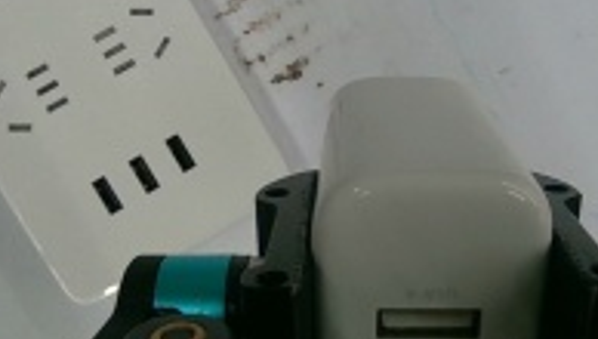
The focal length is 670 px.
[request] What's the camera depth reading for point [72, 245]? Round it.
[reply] 23cm
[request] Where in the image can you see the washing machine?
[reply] not visible
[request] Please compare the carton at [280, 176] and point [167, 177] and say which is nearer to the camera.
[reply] not in view
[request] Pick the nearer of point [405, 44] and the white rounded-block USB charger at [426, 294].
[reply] the white rounded-block USB charger at [426, 294]
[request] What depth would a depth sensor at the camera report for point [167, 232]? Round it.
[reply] 23cm
